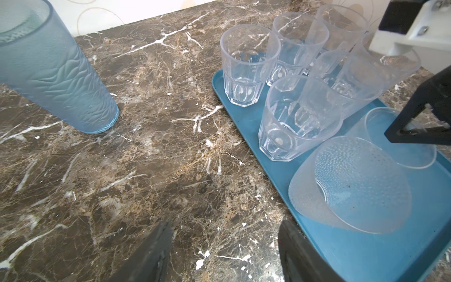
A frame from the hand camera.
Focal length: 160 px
Query: Which way should the gripper drift, right or left, to steer clear of the blue tumbler at (46, 68)?
Result: Right.
Query: If the left and right halves of the photo were swapped, would the blue tumbler at (46, 68) end up in the left half?
Result: No.
